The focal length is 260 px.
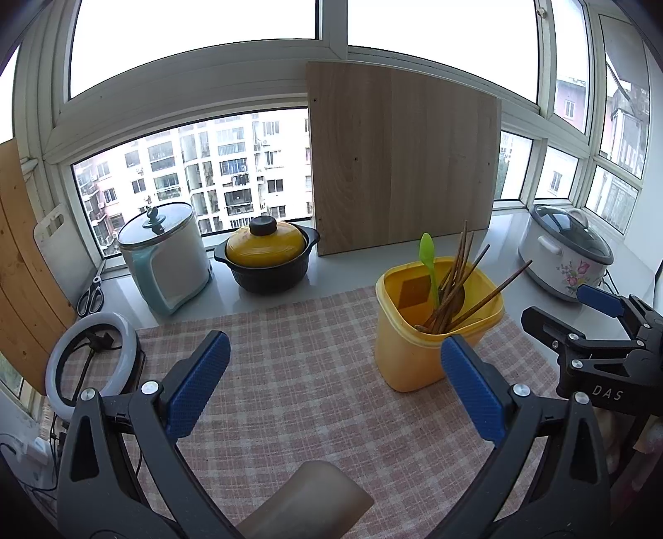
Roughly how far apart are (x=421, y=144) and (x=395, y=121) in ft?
0.279

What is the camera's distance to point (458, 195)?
1.988 feet

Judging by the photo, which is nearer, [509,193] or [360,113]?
[360,113]

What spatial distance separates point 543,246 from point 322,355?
50.8 centimetres

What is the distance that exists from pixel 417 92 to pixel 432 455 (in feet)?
2.117

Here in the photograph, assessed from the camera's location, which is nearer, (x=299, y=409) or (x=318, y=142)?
(x=299, y=409)

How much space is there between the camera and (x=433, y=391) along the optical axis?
301 millimetres

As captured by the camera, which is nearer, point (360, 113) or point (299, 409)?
point (299, 409)

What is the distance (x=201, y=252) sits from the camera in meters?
0.453

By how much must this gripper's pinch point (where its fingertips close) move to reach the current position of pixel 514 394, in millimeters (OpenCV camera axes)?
(59, 8, -72)

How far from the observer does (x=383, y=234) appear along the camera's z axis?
590 millimetres

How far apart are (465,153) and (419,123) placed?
0.165 m

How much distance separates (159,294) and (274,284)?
0.203 metres

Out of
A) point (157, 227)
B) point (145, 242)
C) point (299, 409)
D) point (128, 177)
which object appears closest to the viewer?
point (299, 409)

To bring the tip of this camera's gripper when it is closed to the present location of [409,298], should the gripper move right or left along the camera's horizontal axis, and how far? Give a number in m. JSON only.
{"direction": "right", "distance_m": 0.104}

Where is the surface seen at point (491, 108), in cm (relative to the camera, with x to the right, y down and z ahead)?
(43.9, -42.4, 50.9)

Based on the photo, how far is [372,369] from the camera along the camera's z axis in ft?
1.103

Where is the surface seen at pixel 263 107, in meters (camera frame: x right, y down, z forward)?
(-0.143, -0.319, 0.444)

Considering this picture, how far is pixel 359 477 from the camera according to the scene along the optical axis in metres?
0.210

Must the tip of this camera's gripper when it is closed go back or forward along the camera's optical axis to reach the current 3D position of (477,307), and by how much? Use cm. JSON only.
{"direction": "forward", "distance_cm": 14.0}

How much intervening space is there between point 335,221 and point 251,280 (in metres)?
0.219

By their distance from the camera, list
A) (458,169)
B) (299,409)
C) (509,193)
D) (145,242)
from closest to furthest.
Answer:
(299,409) → (145,242) → (458,169) → (509,193)

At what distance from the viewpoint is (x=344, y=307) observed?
43.6 centimetres

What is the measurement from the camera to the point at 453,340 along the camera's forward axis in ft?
0.318

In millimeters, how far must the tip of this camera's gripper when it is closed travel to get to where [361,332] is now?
275

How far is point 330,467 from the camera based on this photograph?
0.724ft

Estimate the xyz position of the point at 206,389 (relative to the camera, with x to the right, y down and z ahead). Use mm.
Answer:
(-50, 51, 83)
